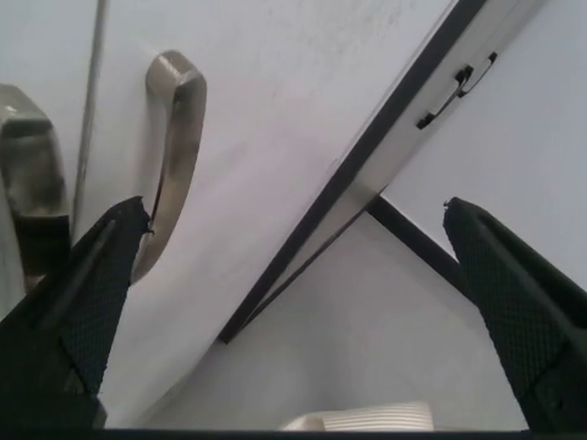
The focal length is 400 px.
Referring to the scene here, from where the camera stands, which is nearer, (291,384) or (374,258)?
(291,384)

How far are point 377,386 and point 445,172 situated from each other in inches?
23.05

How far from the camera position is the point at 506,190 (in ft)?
3.45

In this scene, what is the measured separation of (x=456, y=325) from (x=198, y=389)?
806 mm

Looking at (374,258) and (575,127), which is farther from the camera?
(374,258)

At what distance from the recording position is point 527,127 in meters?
0.97

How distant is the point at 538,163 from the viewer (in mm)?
990

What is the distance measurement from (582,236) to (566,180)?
15.0cm

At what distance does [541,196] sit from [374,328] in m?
0.52

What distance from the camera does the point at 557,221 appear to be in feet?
3.36

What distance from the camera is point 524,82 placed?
0.93 metres

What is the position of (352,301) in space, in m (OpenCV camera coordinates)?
(0.151, 0.213, 1.052)

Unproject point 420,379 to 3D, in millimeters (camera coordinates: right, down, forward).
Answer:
(311, 397, 1005)

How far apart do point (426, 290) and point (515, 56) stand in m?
0.66

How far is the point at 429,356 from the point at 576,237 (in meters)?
0.46

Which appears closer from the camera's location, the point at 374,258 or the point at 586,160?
the point at 586,160

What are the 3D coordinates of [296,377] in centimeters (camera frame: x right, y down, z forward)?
(0.4, 33.6, 84.8)

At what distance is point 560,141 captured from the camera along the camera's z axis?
95.0 cm

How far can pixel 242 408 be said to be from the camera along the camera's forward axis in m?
0.76

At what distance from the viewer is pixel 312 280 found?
1.03 m

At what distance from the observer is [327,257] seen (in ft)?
3.60
